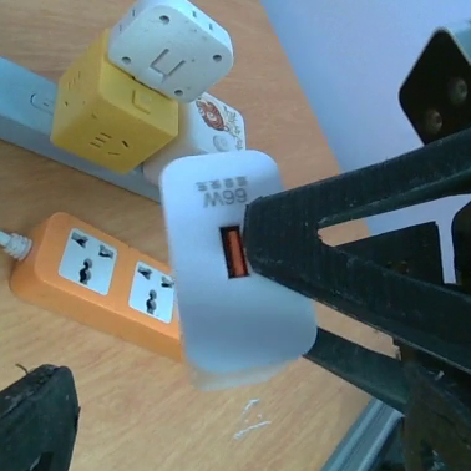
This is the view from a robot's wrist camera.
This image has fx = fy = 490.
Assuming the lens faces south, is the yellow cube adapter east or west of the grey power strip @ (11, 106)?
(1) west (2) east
1
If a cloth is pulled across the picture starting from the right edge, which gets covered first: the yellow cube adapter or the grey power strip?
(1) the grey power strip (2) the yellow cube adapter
2
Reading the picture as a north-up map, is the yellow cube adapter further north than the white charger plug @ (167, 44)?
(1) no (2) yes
1
